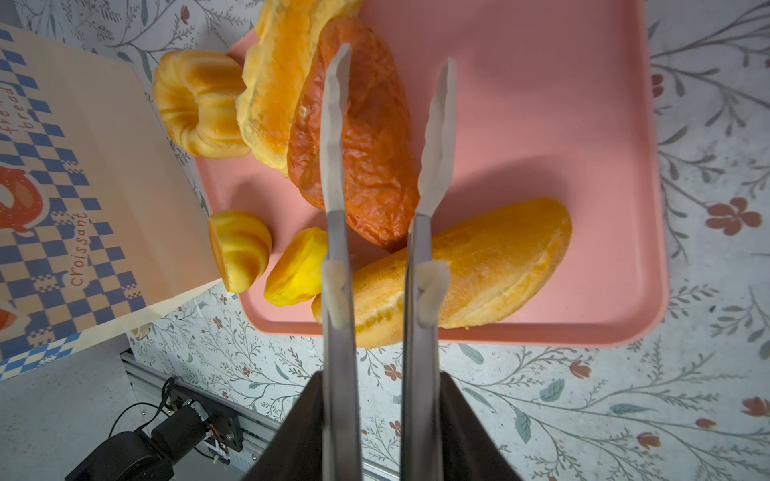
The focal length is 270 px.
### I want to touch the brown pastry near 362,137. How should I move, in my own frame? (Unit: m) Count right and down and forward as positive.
(-0.010, -0.064, 0.100)

